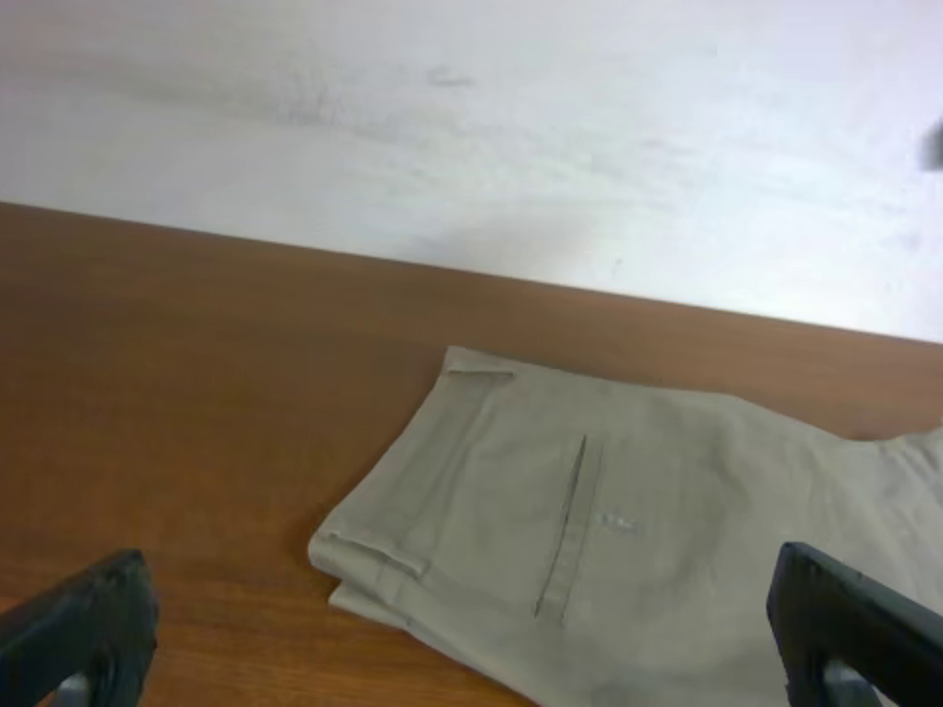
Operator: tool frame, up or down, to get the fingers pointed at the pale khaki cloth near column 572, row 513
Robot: down
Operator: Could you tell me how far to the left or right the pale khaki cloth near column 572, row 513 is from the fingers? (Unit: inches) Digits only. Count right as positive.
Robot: +2.3
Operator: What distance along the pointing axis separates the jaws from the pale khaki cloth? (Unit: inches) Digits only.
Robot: 8.3
